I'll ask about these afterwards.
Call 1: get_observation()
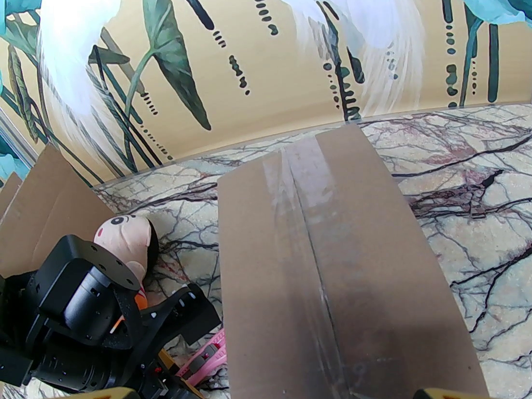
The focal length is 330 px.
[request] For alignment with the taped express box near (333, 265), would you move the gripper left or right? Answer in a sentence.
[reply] I'd say right.
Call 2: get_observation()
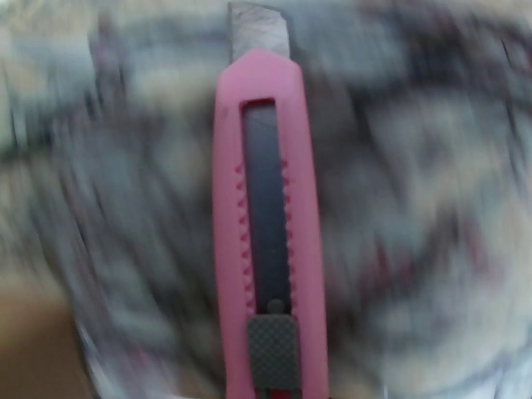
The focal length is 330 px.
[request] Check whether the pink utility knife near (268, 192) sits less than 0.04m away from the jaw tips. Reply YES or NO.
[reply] NO.
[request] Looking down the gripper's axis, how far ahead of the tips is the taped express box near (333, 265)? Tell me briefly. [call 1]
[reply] About 0.101m, forward only.
